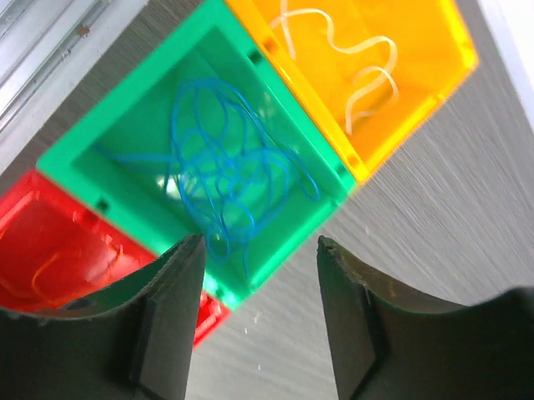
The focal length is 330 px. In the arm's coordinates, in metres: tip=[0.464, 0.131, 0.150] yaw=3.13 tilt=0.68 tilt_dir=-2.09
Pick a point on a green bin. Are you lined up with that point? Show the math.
Green bin: at (274, 91)
Where the gripper would land if lowered straight down: (205, 182)
Offset right in the picture ≈ 0.025 m
Offset up in the picture ≈ 0.066 m
Picture right, in the arm's axes = (cos(yaw), sin(yaw)) = (cos(3.13), sin(3.13)) = (-1.000, 0.012)
Picture up, in the arm's axes = (-sin(yaw), cos(yaw)) = (-0.012, -1.000)
Move = offset right × picture right + offset up × picture up = 0.025 × (-1.000, 0.012) + 0.066 × (-0.012, -1.000) = (-0.026, -0.066) m
New position = tip + move = (0.464, 0.131) + (-0.026, -0.066) = (0.438, 0.065) m
Length of the move = √((-0.026)² + (-0.066)²) = 0.071 m
Lined up (within 0.02 m)? 0.071 ≥ 0.02, so no
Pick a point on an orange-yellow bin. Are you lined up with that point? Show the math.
Orange-yellow bin: at (450, 37)
Where the gripper would land if lowered straight down: (205, 182)
Offset right in the picture ≈ 0.177 m
Offset up in the picture ≈ 0.108 m
Picture right, in the arm's axes = (cos(yaw), sin(yaw)) = (cos(3.13), sin(3.13)) = (-1.000, 0.012)
Picture up, in the arm's axes = (-sin(yaw), cos(yaw)) = (-0.012, -1.000)
Move = offset right × picture right + offset up × picture up = 0.177 × (-1.000, 0.012) + 0.108 × (-0.012, -1.000) = (-0.178, -0.106) m
New position = tip + move = (0.464, 0.131) + (-0.178, -0.106) = (0.286, 0.025) m
Length of the move = √((-0.178)² + (-0.106)²) = 0.207 m
Lined up (within 0.02 m)? 0.207 ≥ 0.02, so no
